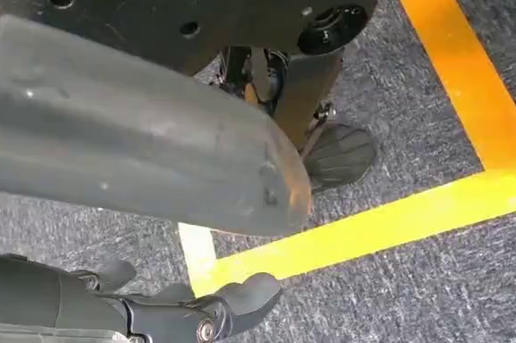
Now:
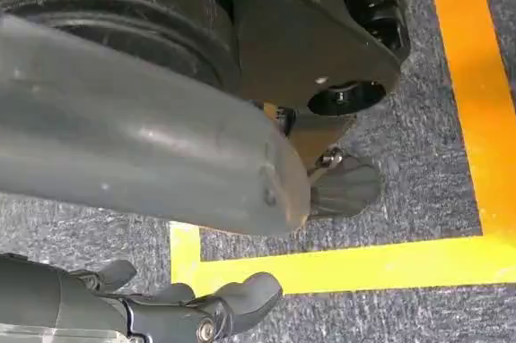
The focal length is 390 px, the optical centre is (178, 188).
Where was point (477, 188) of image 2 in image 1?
[468, 128]
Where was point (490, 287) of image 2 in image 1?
[505, 219]
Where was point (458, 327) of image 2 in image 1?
[484, 264]
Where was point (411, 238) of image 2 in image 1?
[417, 189]
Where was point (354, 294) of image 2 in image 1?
[374, 255]
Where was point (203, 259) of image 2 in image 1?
[219, 256]
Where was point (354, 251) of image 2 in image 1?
[365, 214]
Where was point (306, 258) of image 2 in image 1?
[320, 232]
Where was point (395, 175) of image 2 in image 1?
[387, 134]
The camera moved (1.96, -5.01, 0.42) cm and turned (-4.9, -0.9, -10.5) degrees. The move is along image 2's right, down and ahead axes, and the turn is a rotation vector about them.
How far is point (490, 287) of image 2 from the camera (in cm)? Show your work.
Match in image 1: (505, 219)
Lens distortion: too large to triangulate
Depth ≈ 46.0 cm
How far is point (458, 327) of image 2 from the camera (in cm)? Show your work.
Match in image 1: (484, 264)
Lens distortion: small
Corrected for the turn = (484, 264) rotated by (4.9, 0.9, 10.5) degrees = (472, 285)
Parallax in y = 285 - 327 = -42 px
Pixels from centre = 285 - 188 = 97 px
Depth = (focal length × move down - pixels from centre × move ahead) / parallax = (390 × (-5.01) - 97 × 0.42) / (-42) = (-1953.9 - 40.74) / (-42) = -1994.64 / (-42) = 47.5 cm
